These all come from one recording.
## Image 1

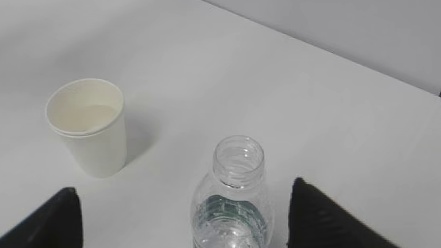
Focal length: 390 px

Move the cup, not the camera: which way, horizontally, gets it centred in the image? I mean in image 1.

Right

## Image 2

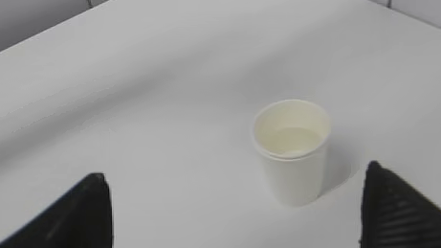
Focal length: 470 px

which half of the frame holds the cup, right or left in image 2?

Right

